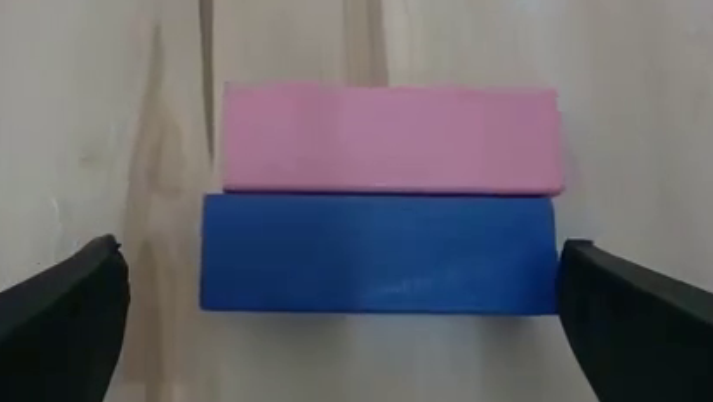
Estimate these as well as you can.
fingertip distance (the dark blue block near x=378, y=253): 1.1 centimeters
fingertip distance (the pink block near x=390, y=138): 3.0 centimeters
